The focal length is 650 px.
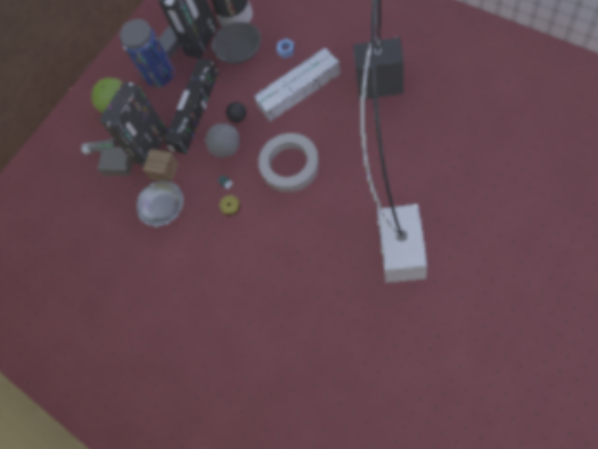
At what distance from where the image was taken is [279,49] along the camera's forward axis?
1.348 m

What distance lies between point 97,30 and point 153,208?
25.41 inches

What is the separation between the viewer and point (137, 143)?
124.3cm

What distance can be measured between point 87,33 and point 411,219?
1.010m

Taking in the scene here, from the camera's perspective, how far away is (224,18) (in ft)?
4.511

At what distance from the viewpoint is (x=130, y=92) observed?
117.6cm

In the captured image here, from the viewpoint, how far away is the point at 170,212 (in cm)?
125.9

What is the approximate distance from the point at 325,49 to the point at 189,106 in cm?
29.5

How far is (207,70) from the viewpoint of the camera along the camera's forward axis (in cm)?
132.2

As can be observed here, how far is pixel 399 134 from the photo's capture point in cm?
125.2

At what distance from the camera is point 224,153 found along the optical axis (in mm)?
1249

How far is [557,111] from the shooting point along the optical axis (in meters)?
1.221

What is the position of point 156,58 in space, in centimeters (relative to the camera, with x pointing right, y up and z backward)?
(-28.9, 33.9, -129.6)

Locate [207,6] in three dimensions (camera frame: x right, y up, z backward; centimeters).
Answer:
(-19.4, 46.0, -134.6)

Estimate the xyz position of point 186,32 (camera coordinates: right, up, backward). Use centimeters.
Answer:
(-23.1, 39.3, -130.6)
